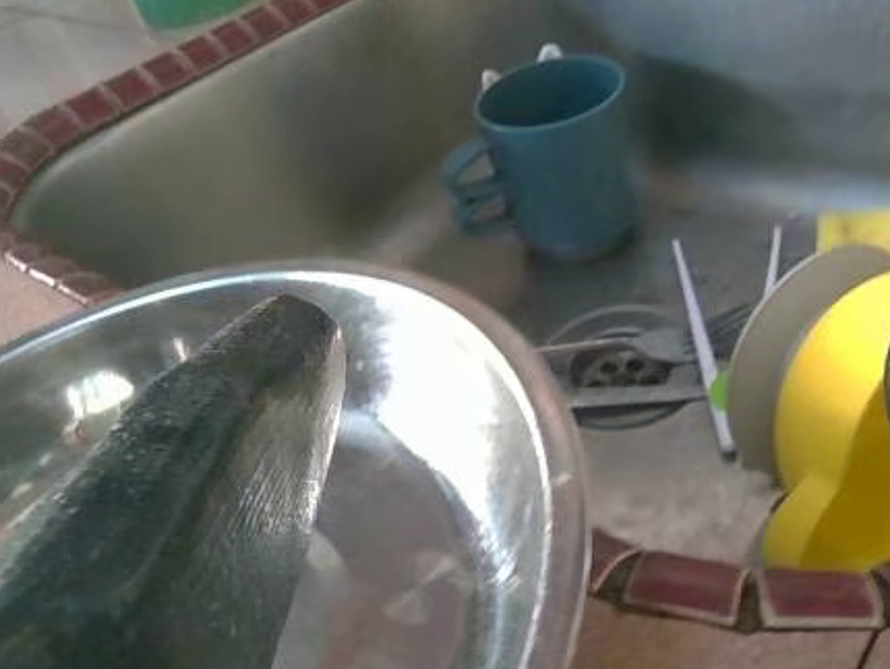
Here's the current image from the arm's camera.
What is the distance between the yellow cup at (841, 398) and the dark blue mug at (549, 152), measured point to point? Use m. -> About 0.219 meters.
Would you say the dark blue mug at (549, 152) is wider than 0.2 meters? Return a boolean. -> False
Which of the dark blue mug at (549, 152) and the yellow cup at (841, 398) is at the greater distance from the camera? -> That's the dark blue mug.
